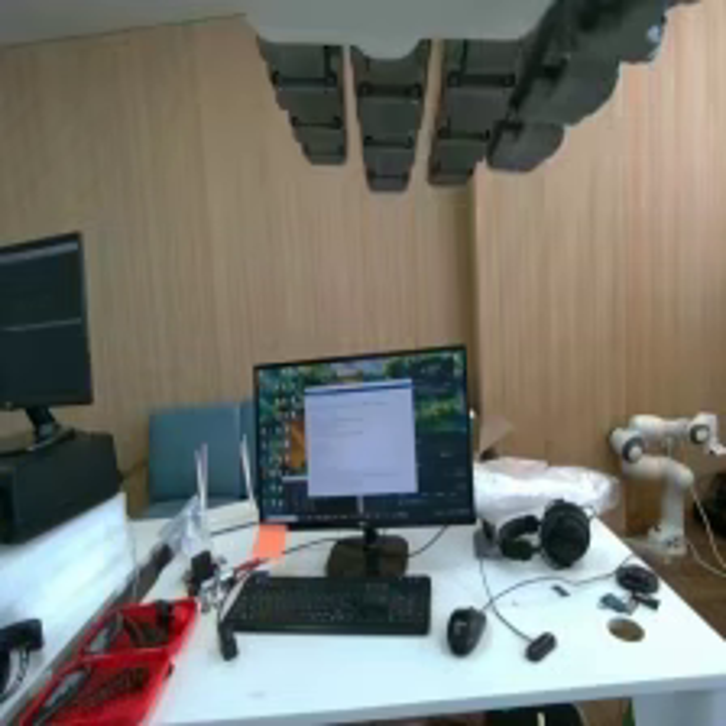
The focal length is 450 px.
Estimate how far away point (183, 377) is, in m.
2.876
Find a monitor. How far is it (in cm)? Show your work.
Location: (380, 439)
Edges: (258, 455), (468, 441)
Span in the image = sqrt((468 - 258)**2 + (455 - 441)**2) = 210 px
Real span ~ 54.0 cm
Distance = focal length * real span / span in the image = 450 * 54.0 / 210 = 115.7 cm
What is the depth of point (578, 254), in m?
2.593
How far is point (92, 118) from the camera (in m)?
2.814
